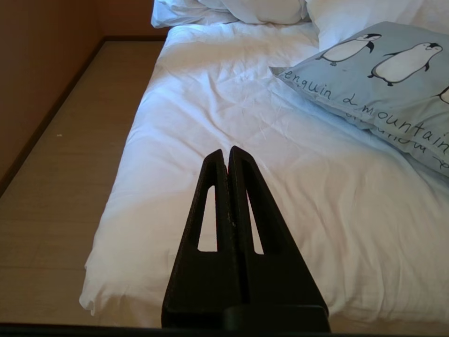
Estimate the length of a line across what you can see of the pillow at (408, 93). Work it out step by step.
Physical size ≈ 23.9 cm
Edge pixels: (383, 140), (442, 33)
Size in pixels = √((442 − 383)² + (140 − 33)²) = 122 px
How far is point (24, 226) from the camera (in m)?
1.197
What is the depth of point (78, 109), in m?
1.783
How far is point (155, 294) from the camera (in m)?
0.438
